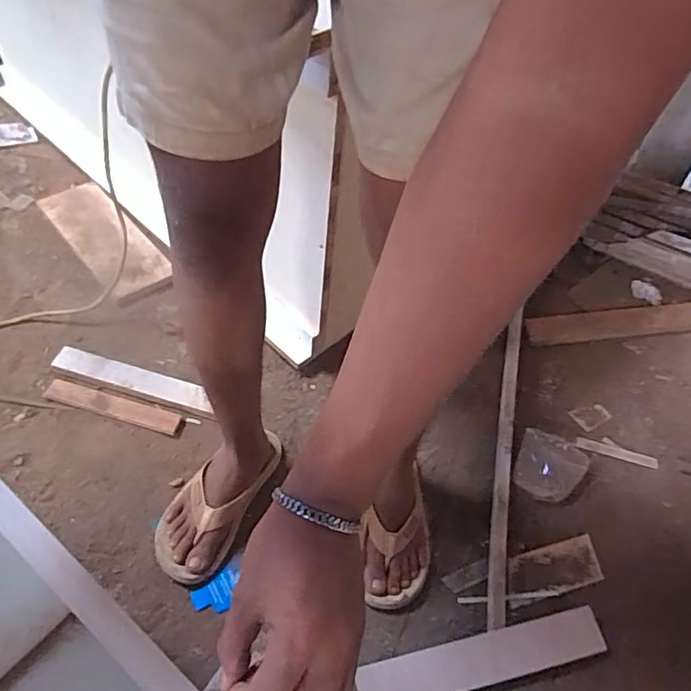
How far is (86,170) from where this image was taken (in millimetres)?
1374

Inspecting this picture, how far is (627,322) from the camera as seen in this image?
4.266 ft

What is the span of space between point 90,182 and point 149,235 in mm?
281

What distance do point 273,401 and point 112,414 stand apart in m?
0.293

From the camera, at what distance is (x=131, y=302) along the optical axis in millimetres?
1118

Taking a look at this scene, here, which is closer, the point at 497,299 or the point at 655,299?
the point at 497,299

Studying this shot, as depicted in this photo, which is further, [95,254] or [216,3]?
[95,254]

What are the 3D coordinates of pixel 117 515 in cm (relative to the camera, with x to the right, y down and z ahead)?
(-36.6, 27.3, 80.2)

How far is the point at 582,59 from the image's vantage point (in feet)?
0.698

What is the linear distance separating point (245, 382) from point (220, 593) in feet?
1.015

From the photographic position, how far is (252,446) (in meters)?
0.785

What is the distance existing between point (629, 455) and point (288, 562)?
950mm

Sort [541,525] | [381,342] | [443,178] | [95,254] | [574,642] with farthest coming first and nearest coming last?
[95,254]
[541,525]
[574,642]
[381,342]
[443,178]

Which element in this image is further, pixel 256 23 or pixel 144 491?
pixel 144 491

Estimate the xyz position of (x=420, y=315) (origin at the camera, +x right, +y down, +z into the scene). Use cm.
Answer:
(3.7, -1.4, 27.1)

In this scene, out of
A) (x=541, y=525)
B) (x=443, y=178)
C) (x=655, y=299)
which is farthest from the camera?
(x=655, y=299)

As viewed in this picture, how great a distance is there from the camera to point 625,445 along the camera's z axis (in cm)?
107.7

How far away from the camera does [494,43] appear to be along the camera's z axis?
0.779ft

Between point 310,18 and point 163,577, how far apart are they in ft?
2.320

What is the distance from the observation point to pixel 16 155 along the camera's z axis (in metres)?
1.442

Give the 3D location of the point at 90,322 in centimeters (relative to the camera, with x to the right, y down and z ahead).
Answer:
(-52.7, -4.7, 106.6)

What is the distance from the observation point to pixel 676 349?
1.238m

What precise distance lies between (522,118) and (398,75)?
0.733ft
